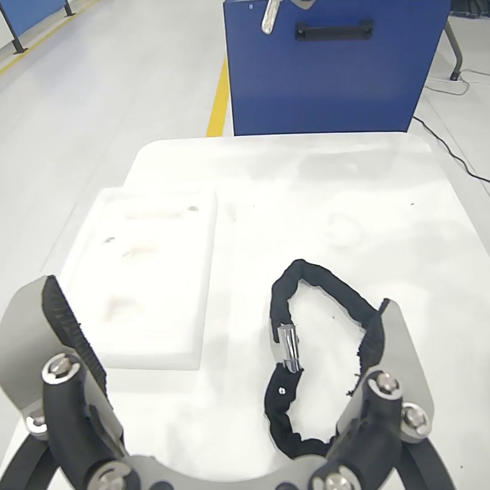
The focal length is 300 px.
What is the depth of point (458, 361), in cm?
32.7
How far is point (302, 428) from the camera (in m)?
0.30
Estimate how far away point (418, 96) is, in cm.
59.1
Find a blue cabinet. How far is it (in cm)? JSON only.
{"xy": [332, 59], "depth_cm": 56.2}
